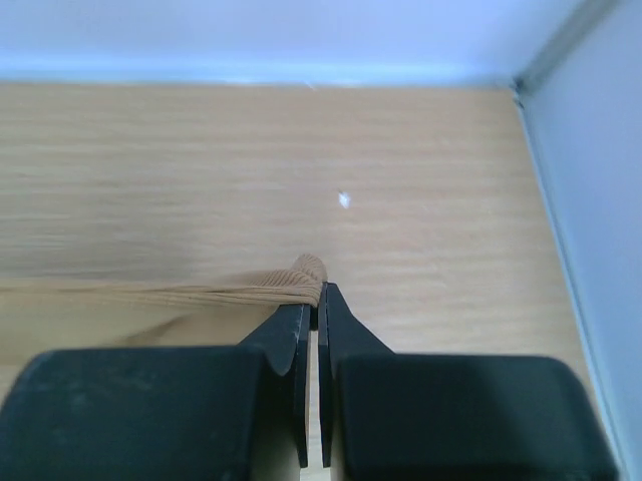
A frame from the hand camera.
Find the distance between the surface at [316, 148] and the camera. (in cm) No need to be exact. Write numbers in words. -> Fifty-four centimetres
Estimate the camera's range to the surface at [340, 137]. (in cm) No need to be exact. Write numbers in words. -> Fifty-six centimetres
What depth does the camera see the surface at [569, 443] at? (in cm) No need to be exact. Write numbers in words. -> Three centimetres
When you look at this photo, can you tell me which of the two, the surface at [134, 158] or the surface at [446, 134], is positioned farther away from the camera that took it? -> The surface at [446, 134]
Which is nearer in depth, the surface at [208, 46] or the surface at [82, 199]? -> The surface at [82, 199]
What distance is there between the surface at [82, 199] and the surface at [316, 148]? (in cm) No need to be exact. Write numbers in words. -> Thirty centimetres
